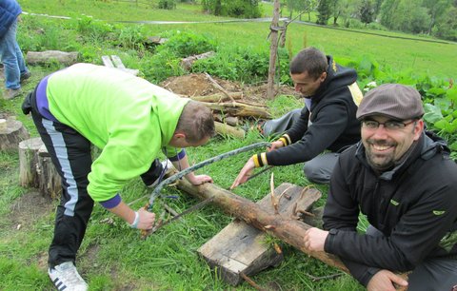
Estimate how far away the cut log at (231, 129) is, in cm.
477.7
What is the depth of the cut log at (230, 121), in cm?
498.0
